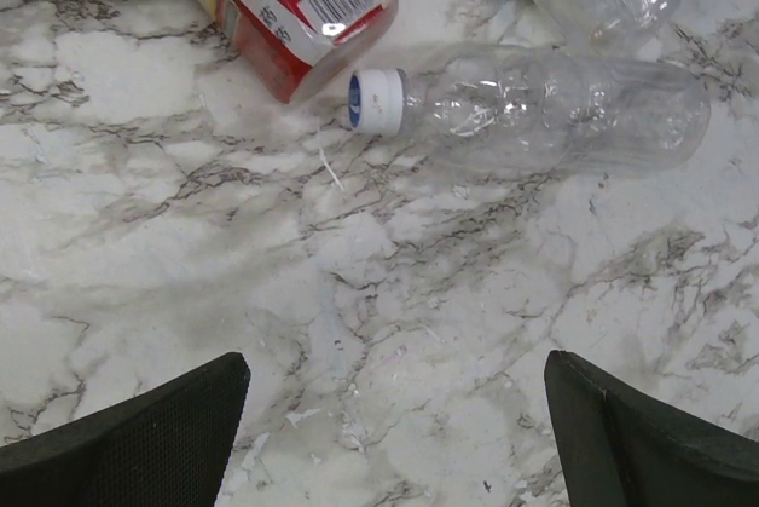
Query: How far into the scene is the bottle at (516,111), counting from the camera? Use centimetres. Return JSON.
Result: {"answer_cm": 32.6}
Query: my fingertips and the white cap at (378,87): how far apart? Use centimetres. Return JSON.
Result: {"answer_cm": 15.1}
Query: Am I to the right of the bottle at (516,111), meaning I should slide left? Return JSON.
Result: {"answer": false}
